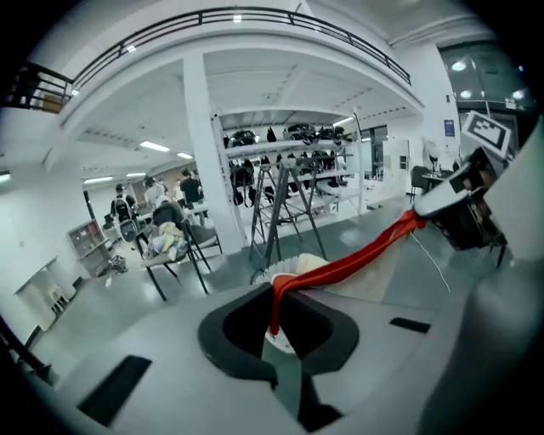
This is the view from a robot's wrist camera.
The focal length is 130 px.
### farther from camera: the rack @ (x=274, y=223) or the spot at (x=297, y=136)?
the spot at (x=297, y=136)

### farther from camera: the spot at (x=180, y=131) or the spot at (x=350, y=233)?
the spot at (x=180, y=131)

### farther from camera: the spot at (x=178, y=268) or the spot at (x=337, y=213)?
the spot at (x=337, y=213)

